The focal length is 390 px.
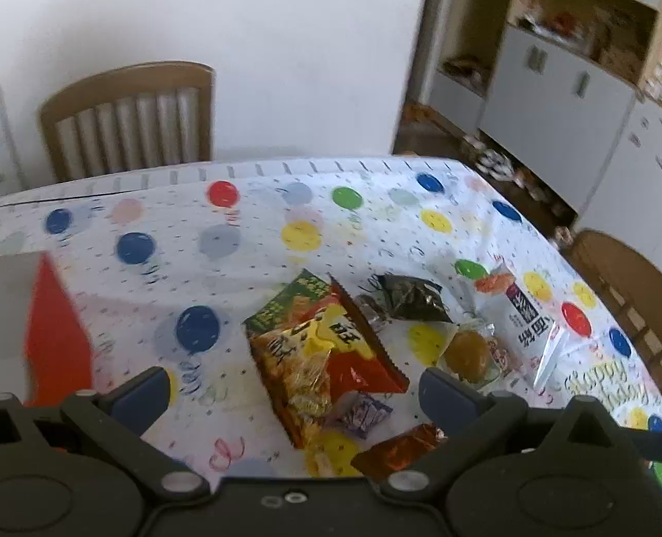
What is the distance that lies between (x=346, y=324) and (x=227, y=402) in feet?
0.347

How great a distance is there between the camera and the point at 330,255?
401 mm

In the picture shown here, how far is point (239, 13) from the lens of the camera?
85.8 cm

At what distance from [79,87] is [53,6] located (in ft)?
1.002

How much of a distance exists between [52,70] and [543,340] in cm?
120.1

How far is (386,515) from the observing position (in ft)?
0.168

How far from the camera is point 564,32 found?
5.697ft

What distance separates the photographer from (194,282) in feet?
1.133

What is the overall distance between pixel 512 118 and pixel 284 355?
242.8 centimetres

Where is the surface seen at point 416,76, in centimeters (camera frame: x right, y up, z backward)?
(72.1, 155.3, -280.9)

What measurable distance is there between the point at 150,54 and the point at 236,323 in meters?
0.910

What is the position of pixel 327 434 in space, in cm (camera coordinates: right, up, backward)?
(-0.1, -12.0, -26.1)

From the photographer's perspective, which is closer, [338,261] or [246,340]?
[246,340]

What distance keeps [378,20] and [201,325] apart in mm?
1097

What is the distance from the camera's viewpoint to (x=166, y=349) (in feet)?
0.950

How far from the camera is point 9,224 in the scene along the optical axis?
35.6 cm

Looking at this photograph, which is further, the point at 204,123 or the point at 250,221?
the point at 204,123

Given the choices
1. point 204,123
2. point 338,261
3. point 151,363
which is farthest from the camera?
point 204,123

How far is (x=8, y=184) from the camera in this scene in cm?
79.1

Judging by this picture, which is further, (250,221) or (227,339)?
(250,221)

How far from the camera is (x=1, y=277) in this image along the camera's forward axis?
0.199m

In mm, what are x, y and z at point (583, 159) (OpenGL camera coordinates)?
(1377, 593, -1701)

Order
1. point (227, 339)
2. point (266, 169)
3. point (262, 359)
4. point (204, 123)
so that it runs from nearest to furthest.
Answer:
1. point (262, 359)
2. point (227, 339)
3. point (266, 169)
4. point (204, 123)
